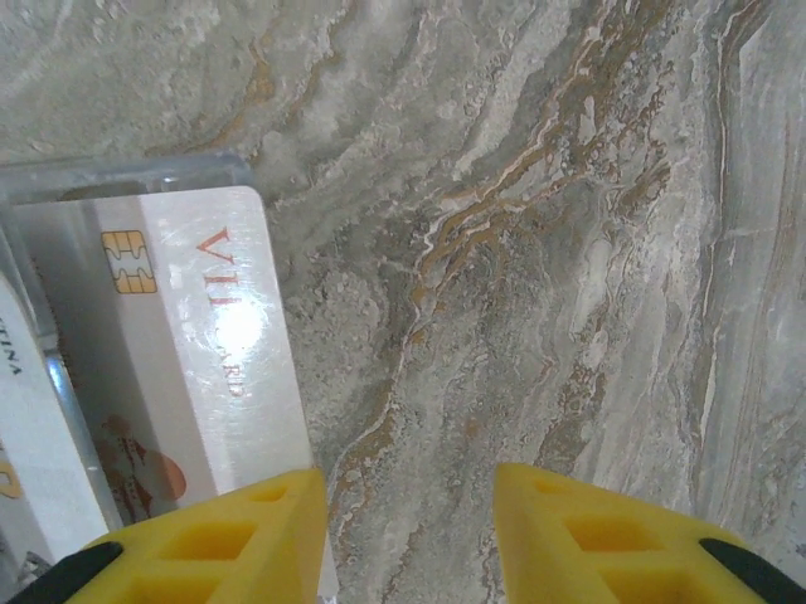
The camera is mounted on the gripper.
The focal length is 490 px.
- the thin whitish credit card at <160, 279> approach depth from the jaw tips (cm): 0.5
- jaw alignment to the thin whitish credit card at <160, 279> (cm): 4.1 to the left, 4.1 up
